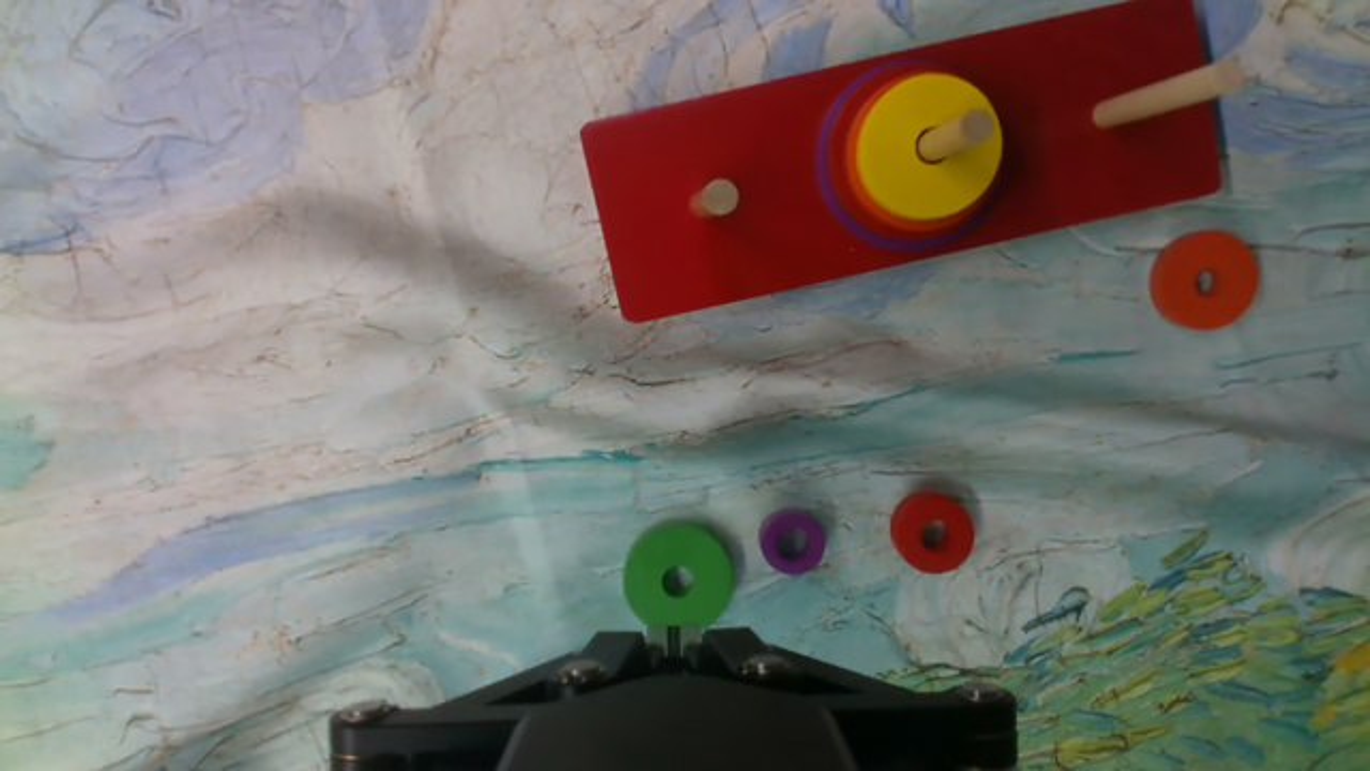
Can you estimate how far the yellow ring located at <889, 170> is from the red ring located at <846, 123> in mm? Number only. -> 21
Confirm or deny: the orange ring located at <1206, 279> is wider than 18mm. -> Yes
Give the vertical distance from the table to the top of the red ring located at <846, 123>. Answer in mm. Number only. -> 28
